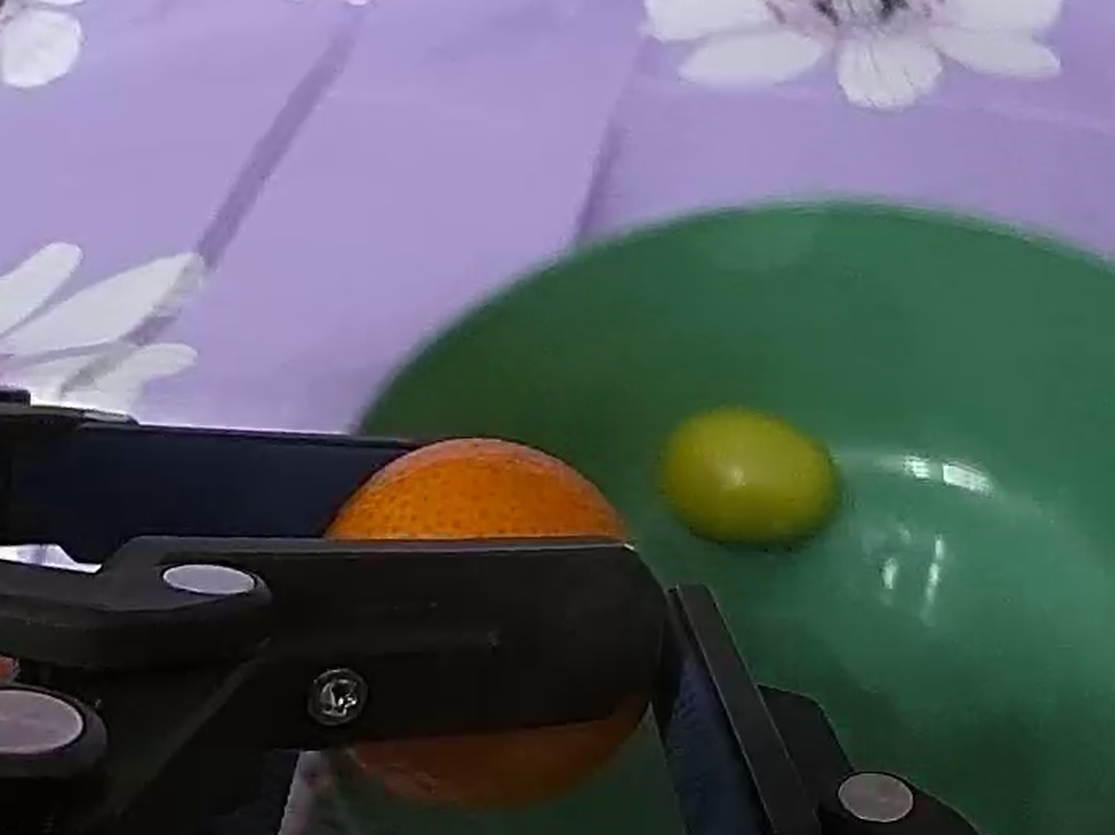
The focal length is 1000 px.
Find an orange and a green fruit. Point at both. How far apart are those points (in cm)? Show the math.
Orange: at (474, 499), depth ~ 11.5 cm
Green fruit: at (745, 478), depth ~ 23.8 cm
Offset across the image ~ 6.7 cm
Depth offset = 23.8 - 11.5 = 12.3 cm
Straight-line distance = sqrt(offset across the image**2 + depth offset**2) = sqrt(6.7**2 + 12.3**2) = 14.0 cm
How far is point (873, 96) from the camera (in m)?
0.425
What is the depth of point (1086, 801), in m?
0.175
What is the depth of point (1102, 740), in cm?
18.5
